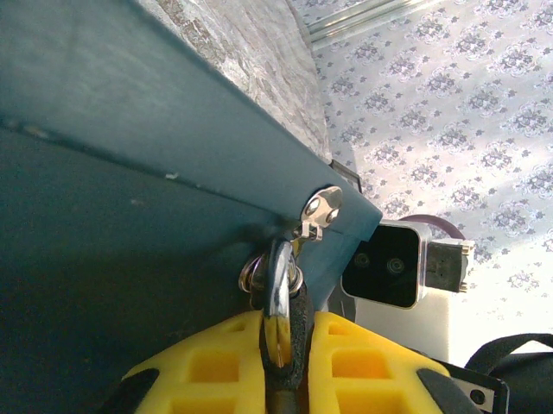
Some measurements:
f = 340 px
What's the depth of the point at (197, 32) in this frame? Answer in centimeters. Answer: 31.1 centimeters.
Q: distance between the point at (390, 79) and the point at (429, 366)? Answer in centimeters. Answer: 74.8 centimeters.
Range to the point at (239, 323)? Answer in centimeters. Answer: 8.2 centimeters.
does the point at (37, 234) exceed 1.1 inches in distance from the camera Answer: Yep.
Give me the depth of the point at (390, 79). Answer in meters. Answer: 0.716 meters.
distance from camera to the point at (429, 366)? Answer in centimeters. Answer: 6.3 centimeters.
